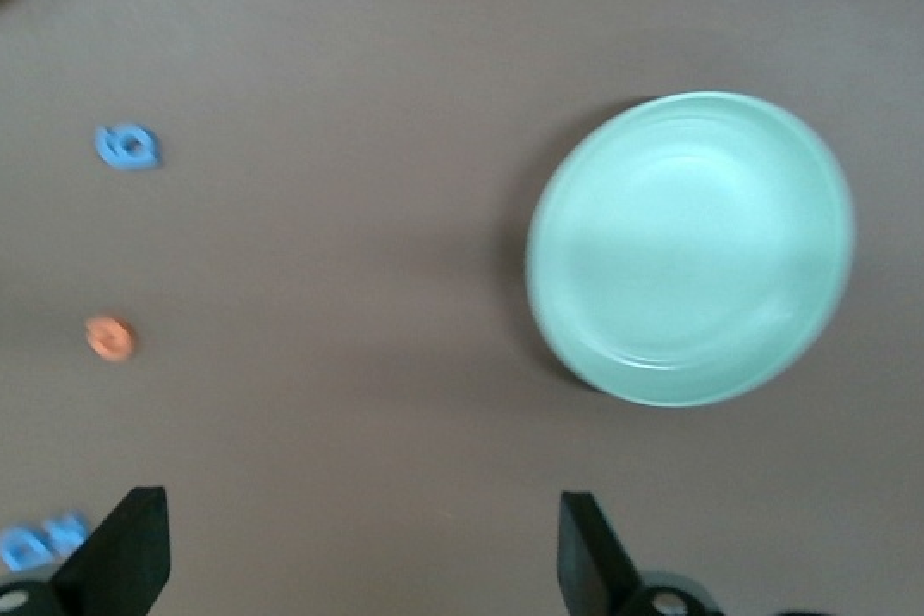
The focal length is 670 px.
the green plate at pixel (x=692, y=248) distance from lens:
42.5 cm
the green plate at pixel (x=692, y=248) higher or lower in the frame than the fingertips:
higher
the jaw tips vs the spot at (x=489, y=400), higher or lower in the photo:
lower
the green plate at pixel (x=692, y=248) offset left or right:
19.1 cm right
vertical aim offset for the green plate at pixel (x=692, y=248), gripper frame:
3.9 cm up
